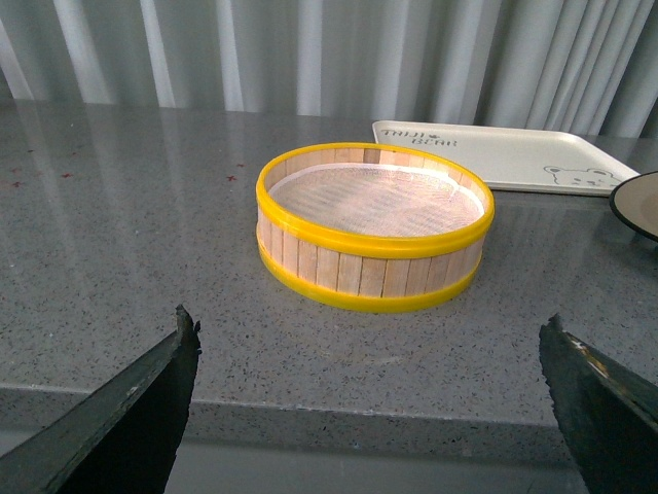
Q1. What's the camera's distance to the spot at pixel <405, 406>?
A1. Around 25.2 centimeters

Q2. I'd like the distance from the camera to the spot at pixel <369, 469>.
A2. Around 26.7 centimeters

Q3. How far away from the viewer does the spot at pixel <147, 238> sit?
A3. Around 40.2 centimeters

Q4. Quick one: depth of the spot at pixel <33, 102>?
A4. Around 82.3 centimeters

Q5. How far does the spot at pixel <180, 356> lie from the point of view of this shot?
A5. Around 8.6 centimeters

Q6. Judging by depth only, is the spot at pixel <202, 121> nearer to the viewer than the spot at pixel <481, 397>? True or false?
A6. False

